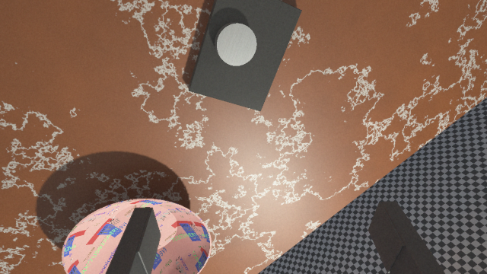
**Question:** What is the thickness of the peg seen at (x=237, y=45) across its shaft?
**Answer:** 4.0 cm

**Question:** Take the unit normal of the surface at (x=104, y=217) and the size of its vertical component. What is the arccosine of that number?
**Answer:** 44°

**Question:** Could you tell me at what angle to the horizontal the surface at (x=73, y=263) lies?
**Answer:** 53°

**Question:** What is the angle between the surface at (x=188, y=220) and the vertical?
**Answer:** 44°

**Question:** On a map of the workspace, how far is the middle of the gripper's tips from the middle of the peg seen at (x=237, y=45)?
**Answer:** 5.6 cm

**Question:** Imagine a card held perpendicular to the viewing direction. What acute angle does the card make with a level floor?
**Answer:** 30°

